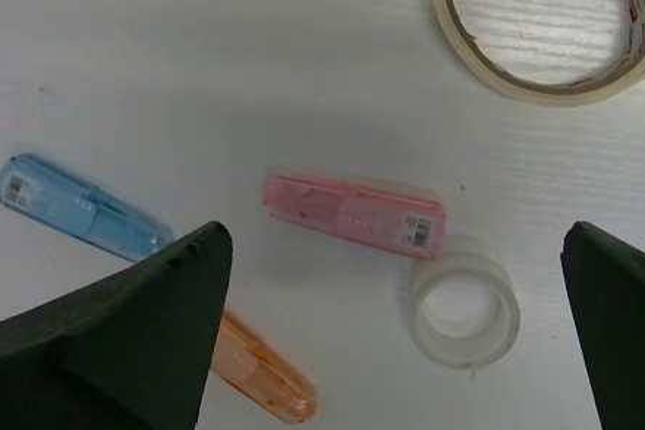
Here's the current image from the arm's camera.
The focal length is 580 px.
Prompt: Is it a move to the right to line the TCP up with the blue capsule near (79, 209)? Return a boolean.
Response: false

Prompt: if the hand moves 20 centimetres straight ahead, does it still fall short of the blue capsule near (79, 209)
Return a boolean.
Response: false

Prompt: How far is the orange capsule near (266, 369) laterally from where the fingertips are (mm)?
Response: left by 63 millimetres

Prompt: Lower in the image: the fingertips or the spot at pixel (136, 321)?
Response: the spot at pixel (136, 321)

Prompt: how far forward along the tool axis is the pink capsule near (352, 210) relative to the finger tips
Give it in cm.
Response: 6.7 centimetres

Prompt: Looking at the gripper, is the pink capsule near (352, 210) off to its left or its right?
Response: left

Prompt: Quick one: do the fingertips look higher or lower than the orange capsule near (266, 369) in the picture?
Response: higher

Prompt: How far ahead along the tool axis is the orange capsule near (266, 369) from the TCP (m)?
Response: 0.022 metres

